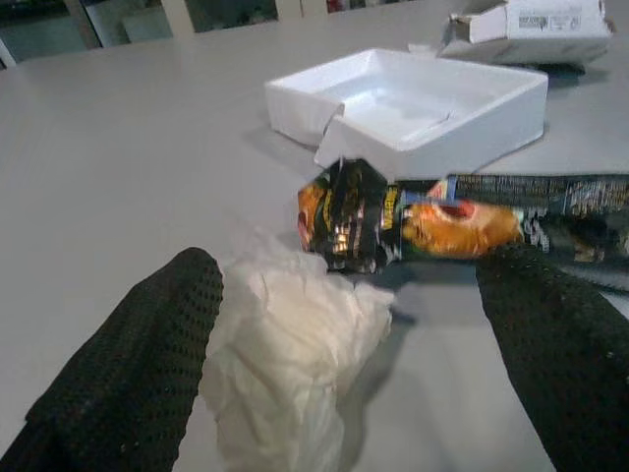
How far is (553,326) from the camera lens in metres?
0.070

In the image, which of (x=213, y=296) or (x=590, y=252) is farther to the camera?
(x=590, y=252)

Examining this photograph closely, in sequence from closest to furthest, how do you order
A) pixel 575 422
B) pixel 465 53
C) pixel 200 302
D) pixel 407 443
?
pixel 575 422 → pixel 200 302 → pixel 407 443 → pixel 465 53

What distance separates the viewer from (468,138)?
0.198 meters

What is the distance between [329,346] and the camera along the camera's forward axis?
106 millimetres

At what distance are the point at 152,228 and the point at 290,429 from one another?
0.164 metres

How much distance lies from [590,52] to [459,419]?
0.269 m

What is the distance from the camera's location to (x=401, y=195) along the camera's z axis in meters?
0.150

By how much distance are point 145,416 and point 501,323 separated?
0.073 meters

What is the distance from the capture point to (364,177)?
0.531 feet

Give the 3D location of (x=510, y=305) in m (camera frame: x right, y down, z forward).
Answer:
(0.041, 0.015, 0.085)

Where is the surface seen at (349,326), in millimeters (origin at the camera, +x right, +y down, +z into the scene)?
(9, 26, 113)

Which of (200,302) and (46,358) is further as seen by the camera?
(46,358)

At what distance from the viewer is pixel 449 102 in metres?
0.266

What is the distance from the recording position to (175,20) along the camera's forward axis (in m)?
0.995

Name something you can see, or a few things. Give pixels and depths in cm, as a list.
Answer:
- crumpled white tissue (284, 364): 10.0 cm

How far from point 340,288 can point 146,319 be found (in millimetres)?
69

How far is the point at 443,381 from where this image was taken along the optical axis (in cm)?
12.8
